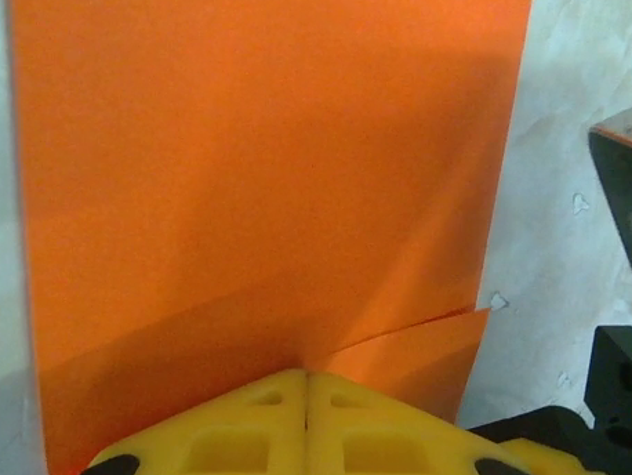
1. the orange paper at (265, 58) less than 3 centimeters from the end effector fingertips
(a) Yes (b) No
(b) No
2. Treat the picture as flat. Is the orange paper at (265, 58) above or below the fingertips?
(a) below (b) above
(b) above
